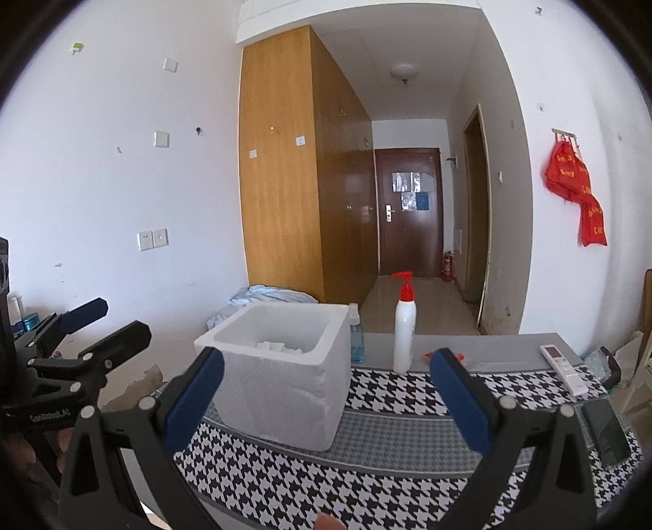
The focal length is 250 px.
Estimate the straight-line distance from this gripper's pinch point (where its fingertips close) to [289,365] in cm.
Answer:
14.0

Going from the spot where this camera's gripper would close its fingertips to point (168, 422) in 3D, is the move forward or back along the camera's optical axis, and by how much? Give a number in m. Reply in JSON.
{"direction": "back", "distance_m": 0.071}

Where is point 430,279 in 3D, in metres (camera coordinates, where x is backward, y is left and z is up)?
(-3.572, -1.588, -0.038)

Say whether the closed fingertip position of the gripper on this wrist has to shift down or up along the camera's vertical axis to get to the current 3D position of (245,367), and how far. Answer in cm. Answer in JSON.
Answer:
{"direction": "down", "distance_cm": 6.9}

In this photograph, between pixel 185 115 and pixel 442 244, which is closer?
pixel 185 115

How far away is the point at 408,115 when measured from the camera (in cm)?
307.8

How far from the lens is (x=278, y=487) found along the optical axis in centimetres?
22.5

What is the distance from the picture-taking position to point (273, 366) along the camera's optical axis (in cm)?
25.7

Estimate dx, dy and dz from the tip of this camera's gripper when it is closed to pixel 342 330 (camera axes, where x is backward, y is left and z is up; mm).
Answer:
(-208, -21, -36)

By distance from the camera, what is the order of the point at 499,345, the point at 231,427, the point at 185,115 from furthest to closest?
the point at 185,115 → the point at 499,345 → the point at 231,427

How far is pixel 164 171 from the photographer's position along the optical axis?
1.011m

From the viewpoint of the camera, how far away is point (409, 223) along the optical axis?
3.646 m

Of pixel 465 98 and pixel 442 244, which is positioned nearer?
pixel 465 98

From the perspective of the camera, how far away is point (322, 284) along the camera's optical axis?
1.601m

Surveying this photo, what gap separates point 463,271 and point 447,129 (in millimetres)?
2243

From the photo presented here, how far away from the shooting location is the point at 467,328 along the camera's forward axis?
201.9 cm

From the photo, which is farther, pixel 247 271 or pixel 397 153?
pixel 397 153

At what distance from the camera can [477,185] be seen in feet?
7.263

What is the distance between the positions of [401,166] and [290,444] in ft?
12.784

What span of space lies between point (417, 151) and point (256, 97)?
277.5cm

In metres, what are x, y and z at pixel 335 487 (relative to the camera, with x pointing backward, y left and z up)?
(-0.226, -0.011, -0.258)

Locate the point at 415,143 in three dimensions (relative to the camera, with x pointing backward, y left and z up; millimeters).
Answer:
(-3283, -1379, 2061)

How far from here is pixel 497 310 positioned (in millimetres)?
1546

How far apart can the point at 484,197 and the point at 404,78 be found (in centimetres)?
156.1

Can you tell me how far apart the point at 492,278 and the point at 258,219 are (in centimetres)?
186.5

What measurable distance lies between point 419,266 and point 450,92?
2.625 metres

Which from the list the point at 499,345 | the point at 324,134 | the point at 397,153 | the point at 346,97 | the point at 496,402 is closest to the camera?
the point at 496,402
